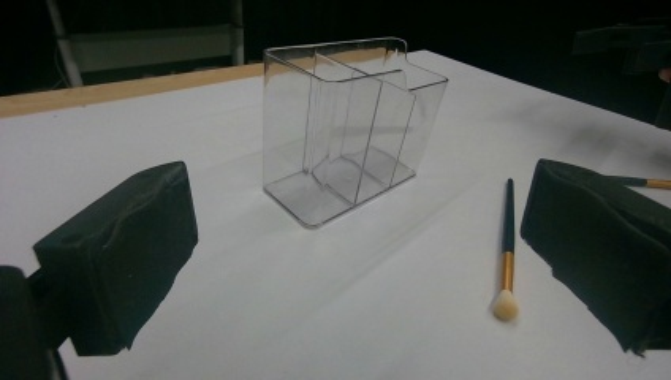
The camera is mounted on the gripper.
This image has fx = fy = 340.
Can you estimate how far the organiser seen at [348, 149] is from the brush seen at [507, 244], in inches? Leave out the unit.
5.1
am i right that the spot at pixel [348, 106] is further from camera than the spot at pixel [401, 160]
Nope
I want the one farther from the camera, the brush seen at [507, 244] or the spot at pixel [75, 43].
spot at pixel [75, 43]
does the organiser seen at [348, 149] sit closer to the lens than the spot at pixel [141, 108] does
Yep
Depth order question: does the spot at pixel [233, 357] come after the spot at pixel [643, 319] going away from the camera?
Yep
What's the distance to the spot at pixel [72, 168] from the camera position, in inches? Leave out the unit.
10.0
